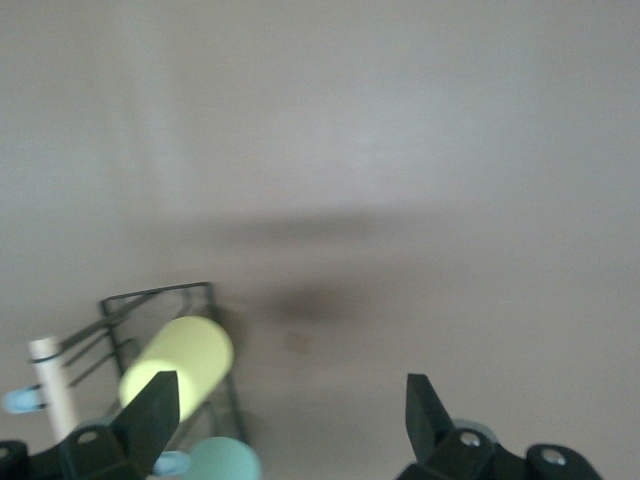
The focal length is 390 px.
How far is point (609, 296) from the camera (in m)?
0.423
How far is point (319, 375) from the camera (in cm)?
45.5
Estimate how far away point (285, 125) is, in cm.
41.3
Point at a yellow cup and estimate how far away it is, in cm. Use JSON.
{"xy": [177, 360], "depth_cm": 32.0}
